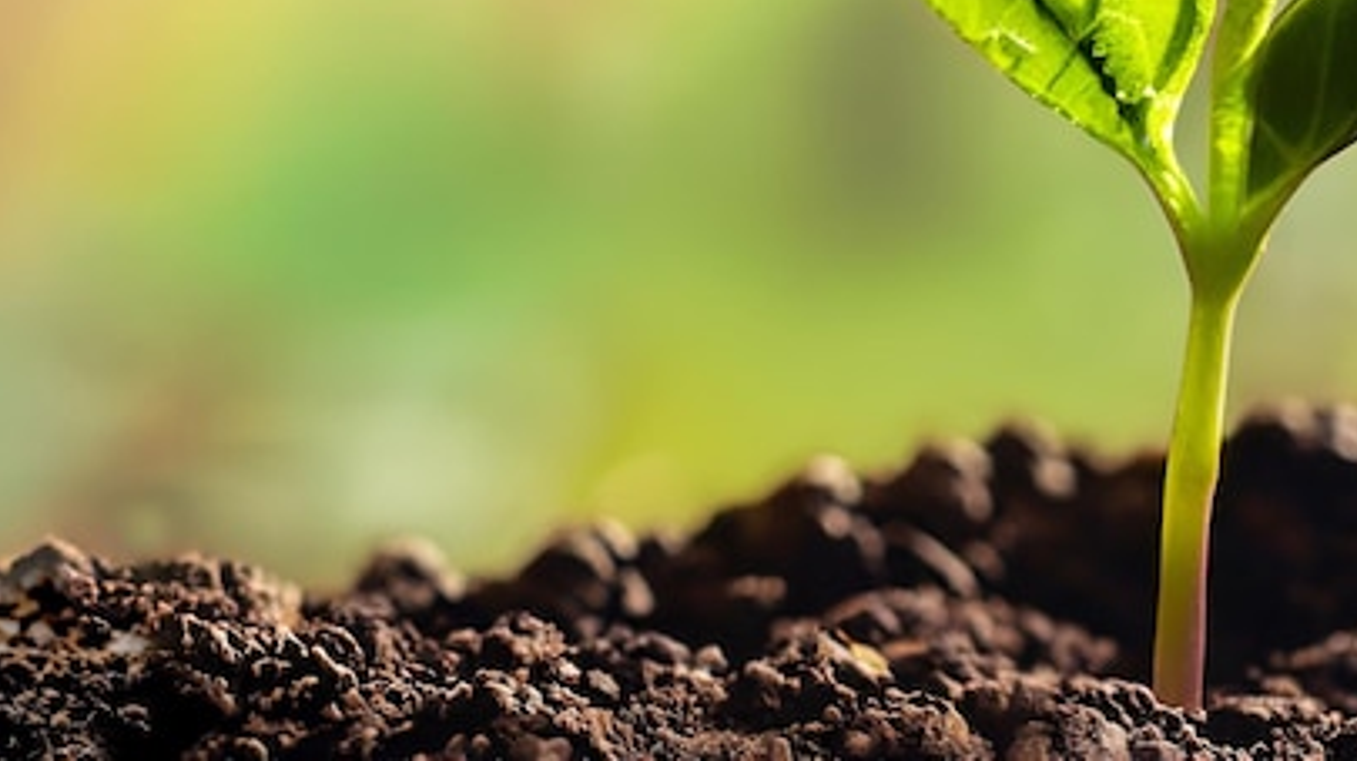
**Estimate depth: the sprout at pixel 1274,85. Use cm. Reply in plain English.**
The sprout at pixel 1274,85 is at a depth of 24cm.

